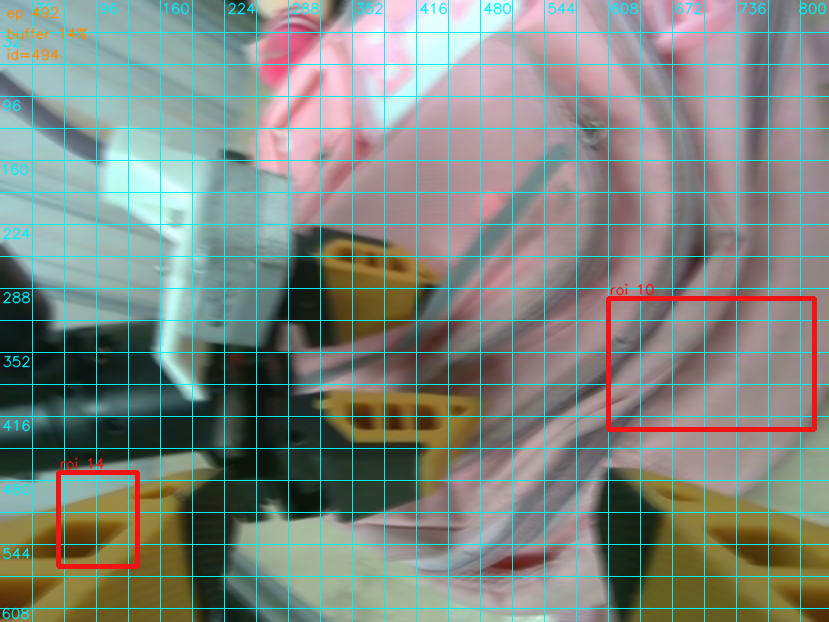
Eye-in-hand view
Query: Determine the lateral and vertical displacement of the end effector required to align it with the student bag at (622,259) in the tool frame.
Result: 0.076m right, 0.004m up
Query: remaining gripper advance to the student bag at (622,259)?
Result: 0.108m
